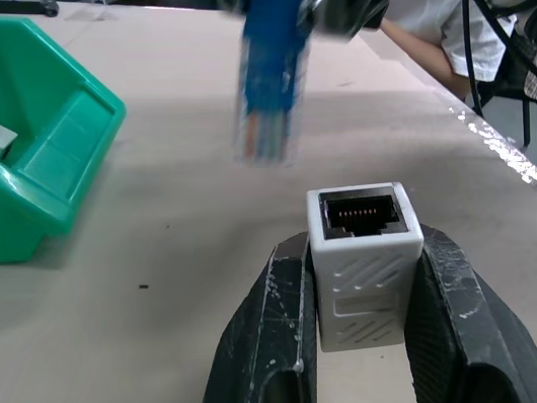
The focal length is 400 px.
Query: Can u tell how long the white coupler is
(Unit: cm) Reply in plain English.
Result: The maximum extent of the white coupler is roughly 3.7 centimeters.
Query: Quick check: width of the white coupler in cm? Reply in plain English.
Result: The estimated width of the white coupler is 2.0 centimeters.
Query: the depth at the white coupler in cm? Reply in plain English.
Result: The distance from the camera to the white coupler is 7.7 centimeters.
